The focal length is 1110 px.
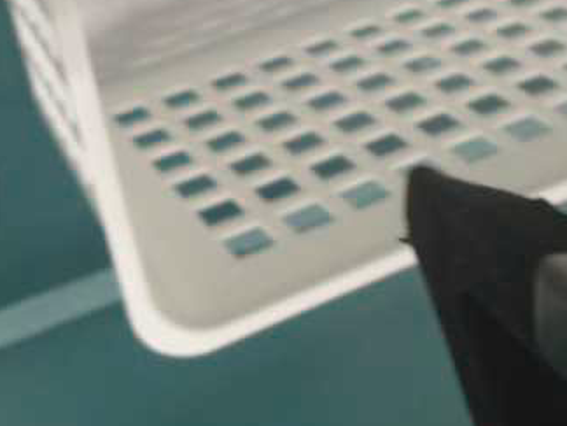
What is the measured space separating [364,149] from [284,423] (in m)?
0.172

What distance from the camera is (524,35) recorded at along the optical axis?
1.063ft

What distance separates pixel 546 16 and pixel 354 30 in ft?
0.191

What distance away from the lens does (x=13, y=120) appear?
1.089ft

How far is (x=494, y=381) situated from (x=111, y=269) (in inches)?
9.40

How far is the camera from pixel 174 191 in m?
0.283

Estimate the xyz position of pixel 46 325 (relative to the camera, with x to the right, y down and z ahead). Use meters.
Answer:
(-0.078, 0.037, 0.365)

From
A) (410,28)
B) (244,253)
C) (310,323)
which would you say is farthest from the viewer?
(310,323)

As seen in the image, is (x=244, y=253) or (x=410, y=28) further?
(x=410, y=28)

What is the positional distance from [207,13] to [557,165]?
124 millimetres

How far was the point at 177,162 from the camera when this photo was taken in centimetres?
30.5

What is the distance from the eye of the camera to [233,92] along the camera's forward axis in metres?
0.323

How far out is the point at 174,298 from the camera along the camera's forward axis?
0.246 metres

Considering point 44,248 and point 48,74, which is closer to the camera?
point 48,74

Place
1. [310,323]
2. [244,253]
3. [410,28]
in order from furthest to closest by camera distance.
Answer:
[310,323] > [410,28] > [244,253]

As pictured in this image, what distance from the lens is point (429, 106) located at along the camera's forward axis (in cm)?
29.9

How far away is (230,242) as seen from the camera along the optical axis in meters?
0.265

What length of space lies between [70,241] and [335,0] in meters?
0.115

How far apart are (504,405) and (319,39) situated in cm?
21.6

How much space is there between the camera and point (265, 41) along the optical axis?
34.3 cm

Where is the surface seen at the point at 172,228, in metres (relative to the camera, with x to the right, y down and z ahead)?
(-0.027, 0.004, 0.269)

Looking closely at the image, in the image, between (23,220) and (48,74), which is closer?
(48,74)

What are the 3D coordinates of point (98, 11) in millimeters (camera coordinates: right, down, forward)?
(-55, -60, 325)
